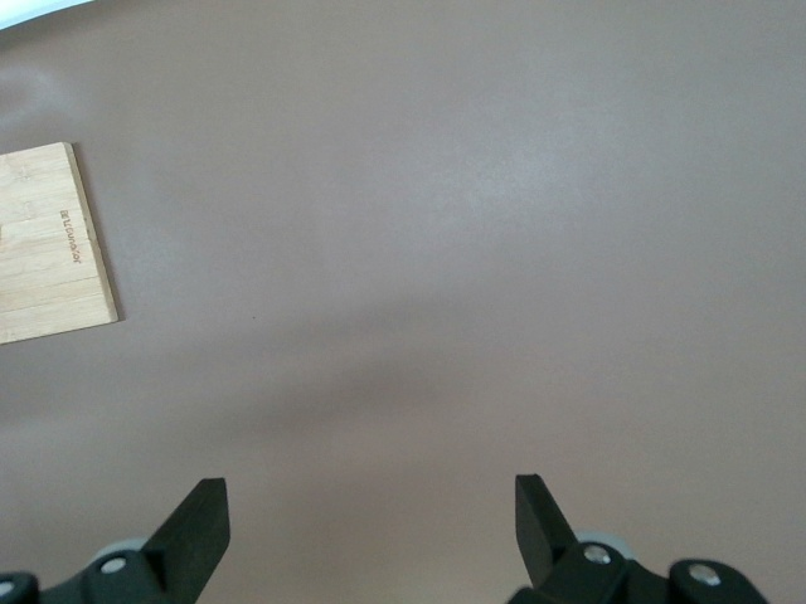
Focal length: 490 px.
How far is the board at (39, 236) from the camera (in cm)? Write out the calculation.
True size ~ 23.7 cm
Endpoints: (22, 151), (59, 332)
Size in pixels = sqrt((59 - 22)**2 + (332 - 151)**2) = 185 px
Depth = focal length * true size / size in pixels = 490 * 23.7 / 185 = 62.8 cm
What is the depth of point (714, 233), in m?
0.594
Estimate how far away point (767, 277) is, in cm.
59.7
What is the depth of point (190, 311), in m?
0.648
